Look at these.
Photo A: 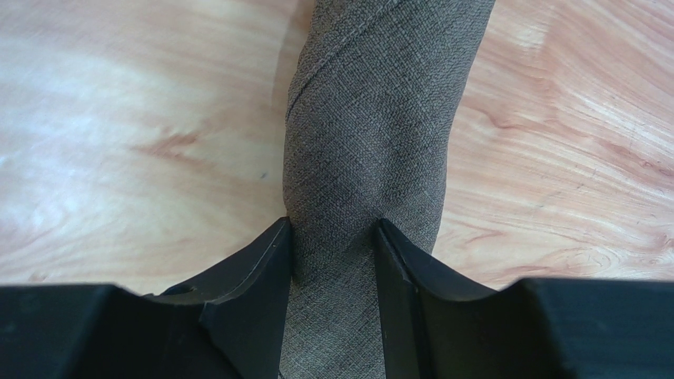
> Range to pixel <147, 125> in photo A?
0.123 m
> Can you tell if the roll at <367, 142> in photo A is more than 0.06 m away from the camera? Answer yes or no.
yes
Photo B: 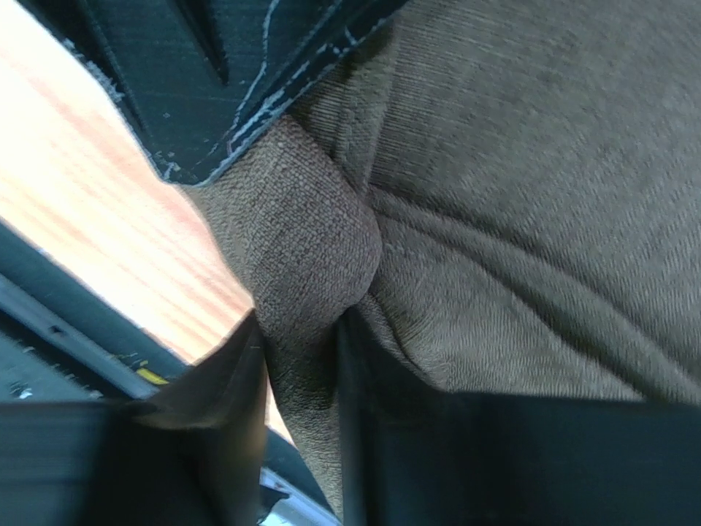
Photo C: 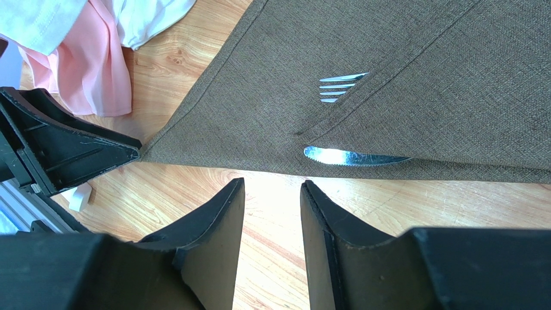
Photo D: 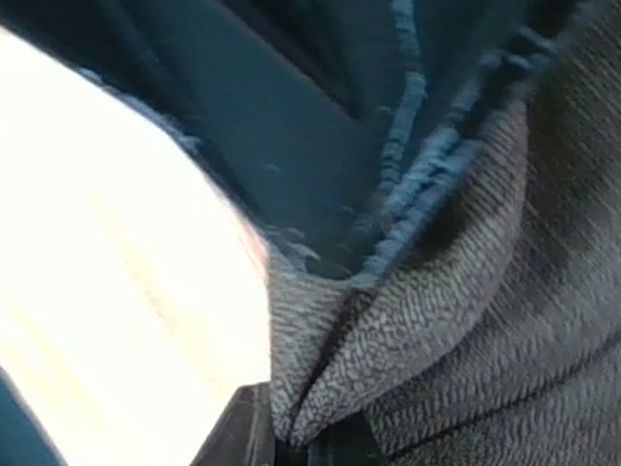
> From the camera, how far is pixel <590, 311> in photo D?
0.148 m
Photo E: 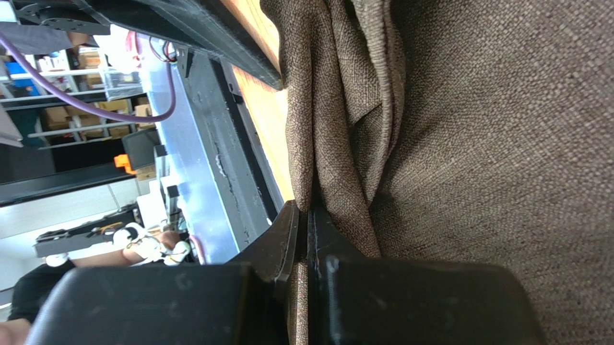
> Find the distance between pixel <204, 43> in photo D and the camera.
0.084 m
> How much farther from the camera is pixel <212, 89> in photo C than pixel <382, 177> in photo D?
0.195 m
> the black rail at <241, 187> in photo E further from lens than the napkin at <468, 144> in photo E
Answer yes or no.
yes
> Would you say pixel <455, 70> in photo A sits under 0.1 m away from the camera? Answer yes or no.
no
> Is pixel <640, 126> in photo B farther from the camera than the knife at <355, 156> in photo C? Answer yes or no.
no
